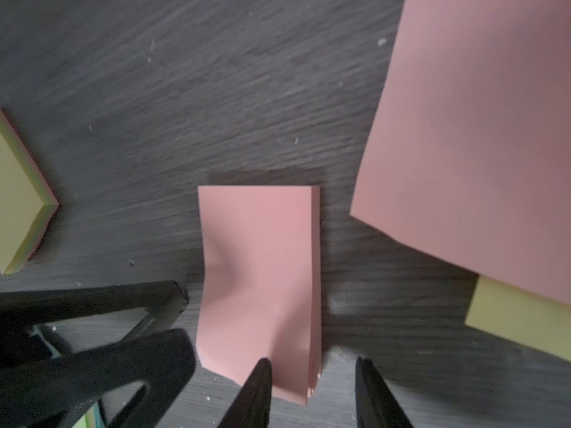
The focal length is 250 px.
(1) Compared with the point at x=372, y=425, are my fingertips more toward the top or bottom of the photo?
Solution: top
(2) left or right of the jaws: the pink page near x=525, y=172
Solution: right
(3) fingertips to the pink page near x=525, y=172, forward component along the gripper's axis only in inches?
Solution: 0.2
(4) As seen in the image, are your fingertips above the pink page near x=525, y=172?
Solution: no
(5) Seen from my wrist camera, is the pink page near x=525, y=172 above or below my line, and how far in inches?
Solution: 2.7 up
